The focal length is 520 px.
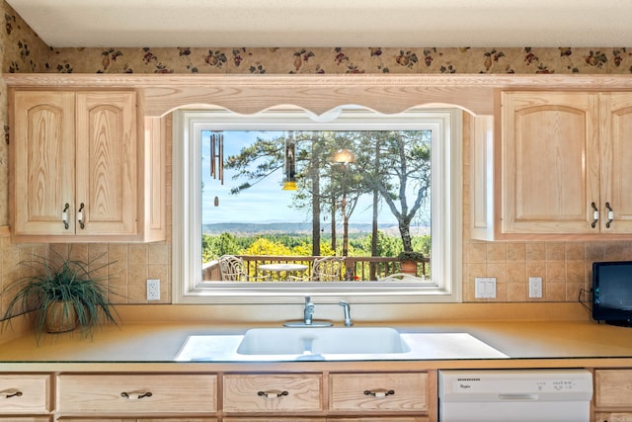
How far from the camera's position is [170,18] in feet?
8.01

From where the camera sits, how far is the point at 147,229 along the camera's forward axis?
7.88 ft

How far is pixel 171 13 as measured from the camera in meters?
2.41

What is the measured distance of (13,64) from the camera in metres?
2.35

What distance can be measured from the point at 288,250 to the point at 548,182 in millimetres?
1376

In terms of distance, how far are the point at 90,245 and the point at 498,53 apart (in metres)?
2.31

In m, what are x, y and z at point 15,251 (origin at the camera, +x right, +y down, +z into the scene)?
(-1.38, 0.19, 2.37)

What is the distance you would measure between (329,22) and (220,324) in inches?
61.9

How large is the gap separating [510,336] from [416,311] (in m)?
0.49

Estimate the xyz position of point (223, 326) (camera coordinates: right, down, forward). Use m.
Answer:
(-0.46, 0.57, 2.56)

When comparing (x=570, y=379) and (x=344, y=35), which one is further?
(x=344, y=35)

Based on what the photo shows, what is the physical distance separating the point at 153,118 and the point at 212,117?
0.38 metres

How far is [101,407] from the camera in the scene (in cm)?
200

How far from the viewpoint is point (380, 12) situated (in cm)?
241

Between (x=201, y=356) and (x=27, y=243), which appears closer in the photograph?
(x=201, y=356)

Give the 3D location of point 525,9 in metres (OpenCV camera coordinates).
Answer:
(0.96, -0.93, 2.38)

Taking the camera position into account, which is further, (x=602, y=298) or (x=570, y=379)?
(x=602, y=298)

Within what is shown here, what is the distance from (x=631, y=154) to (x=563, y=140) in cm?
31

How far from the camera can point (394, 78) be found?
2330 mm

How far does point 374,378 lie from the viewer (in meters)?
2.03

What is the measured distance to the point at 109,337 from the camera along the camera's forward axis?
7.72ft
